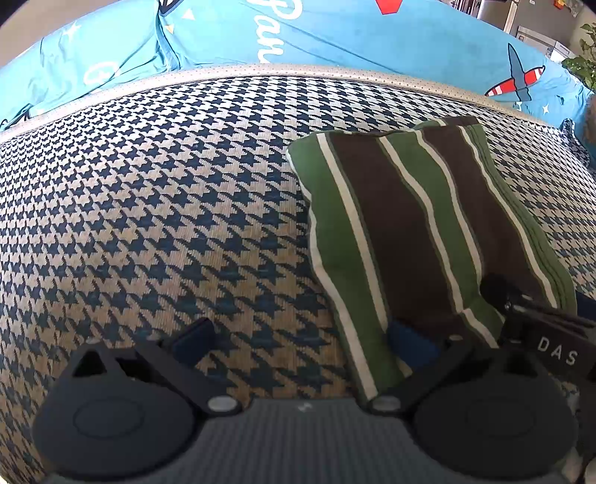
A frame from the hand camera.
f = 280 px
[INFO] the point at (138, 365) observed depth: 3 inches.
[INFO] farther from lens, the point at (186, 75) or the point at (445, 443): The point at (186, 75).
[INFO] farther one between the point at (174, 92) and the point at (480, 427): The point at (174, 92).
